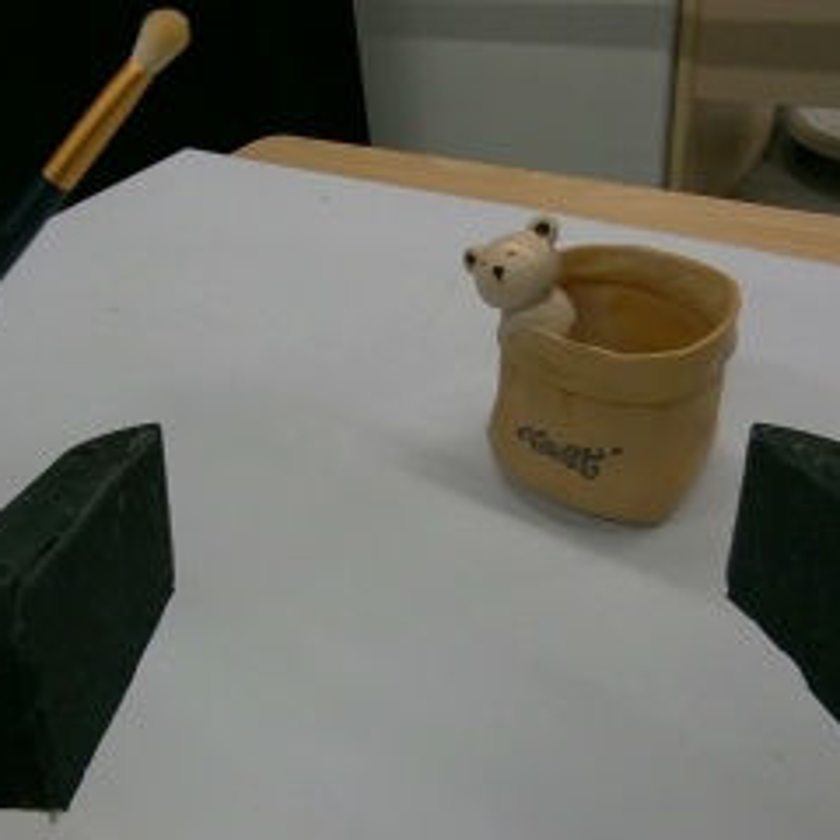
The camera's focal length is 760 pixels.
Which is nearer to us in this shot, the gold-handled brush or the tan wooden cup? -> The gold-handled brush.
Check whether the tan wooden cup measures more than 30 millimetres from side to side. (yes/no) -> Yes.
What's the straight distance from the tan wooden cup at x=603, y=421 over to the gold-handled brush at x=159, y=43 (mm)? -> About 166 millimetres.
